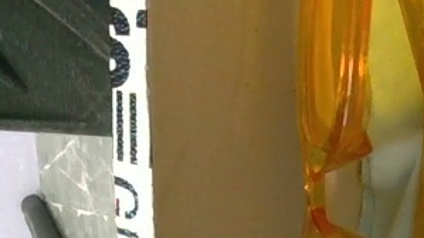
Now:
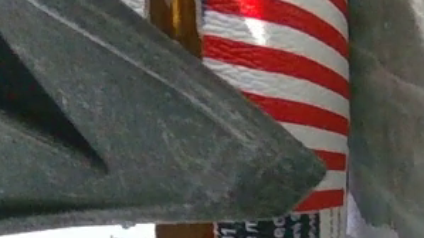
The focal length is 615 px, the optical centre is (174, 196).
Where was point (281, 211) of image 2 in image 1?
moved
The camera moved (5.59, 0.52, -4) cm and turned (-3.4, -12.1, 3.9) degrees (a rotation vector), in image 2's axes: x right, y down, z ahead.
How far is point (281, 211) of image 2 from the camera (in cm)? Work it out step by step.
In image 1: it moved, so can't triangulate
Depth ≈ 10.1 cm
